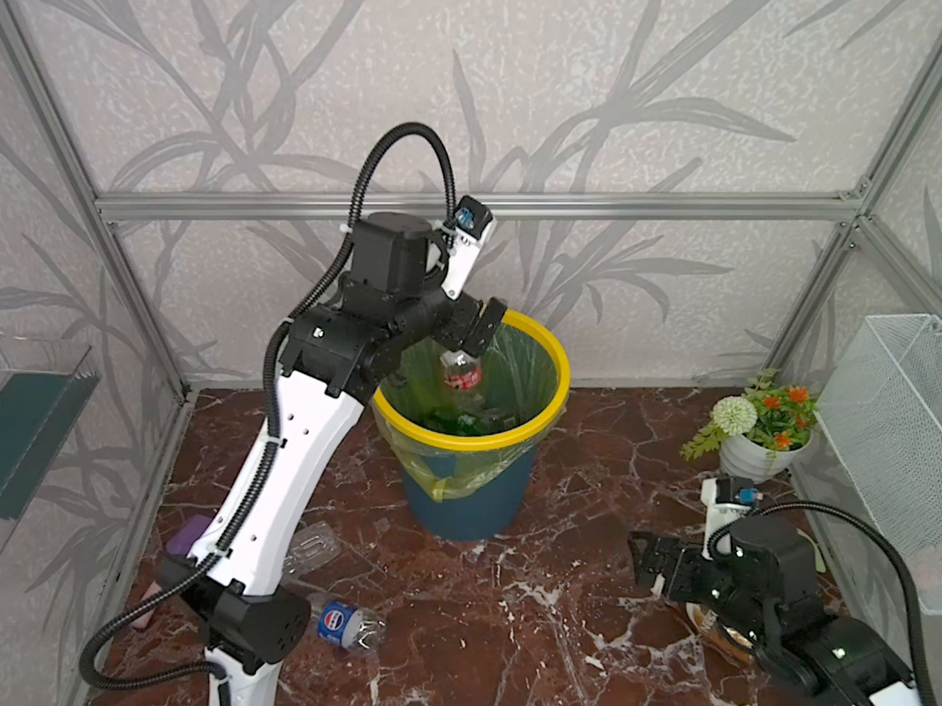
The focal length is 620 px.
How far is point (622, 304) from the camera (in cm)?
114.8
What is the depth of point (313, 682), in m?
0.869
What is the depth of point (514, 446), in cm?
78.4
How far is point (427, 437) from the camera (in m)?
0.767
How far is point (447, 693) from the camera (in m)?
0.860
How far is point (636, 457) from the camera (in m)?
1.130
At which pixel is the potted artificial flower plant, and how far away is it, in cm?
(755, 432), 99.9 cm
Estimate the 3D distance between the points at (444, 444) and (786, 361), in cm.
81.7
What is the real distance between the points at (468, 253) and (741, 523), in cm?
37.6
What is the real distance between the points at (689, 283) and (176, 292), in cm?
92.8
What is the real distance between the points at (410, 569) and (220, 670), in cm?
44.5
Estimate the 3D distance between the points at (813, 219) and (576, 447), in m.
0.540
